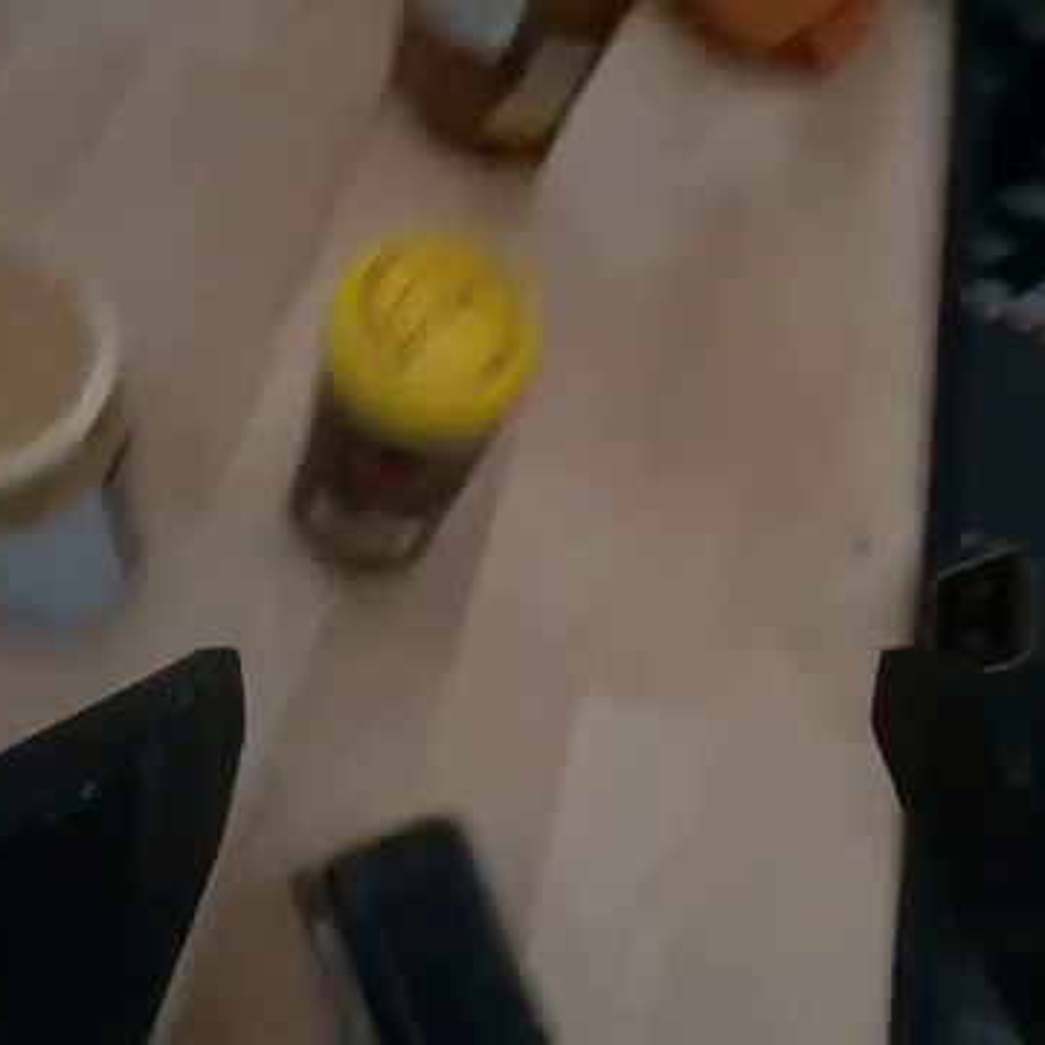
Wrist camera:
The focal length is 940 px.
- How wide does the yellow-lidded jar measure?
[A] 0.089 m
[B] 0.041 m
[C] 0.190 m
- B
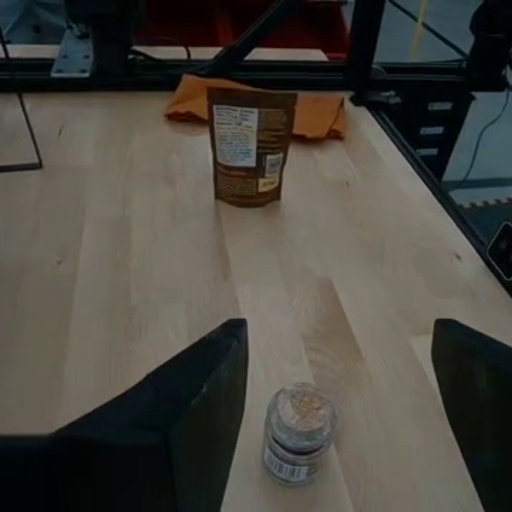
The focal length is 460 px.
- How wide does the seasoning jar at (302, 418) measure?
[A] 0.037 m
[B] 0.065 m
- A
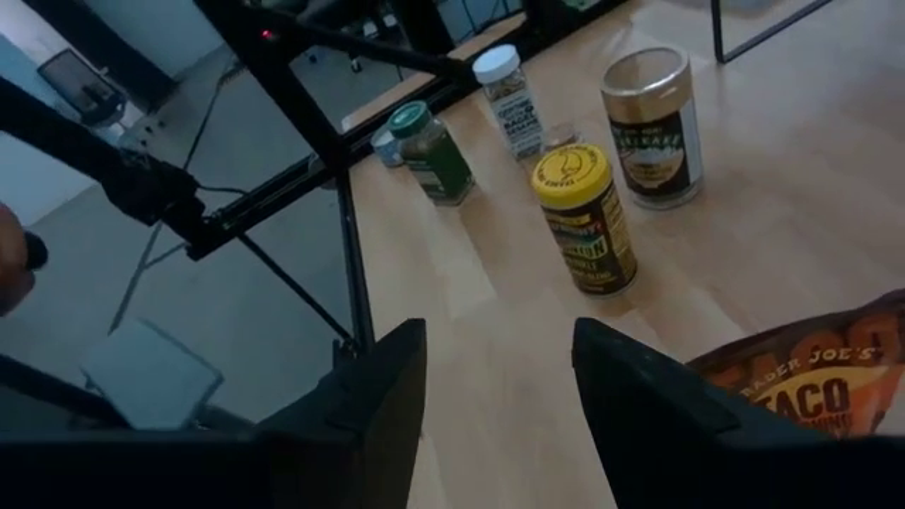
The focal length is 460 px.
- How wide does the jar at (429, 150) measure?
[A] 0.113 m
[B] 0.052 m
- B
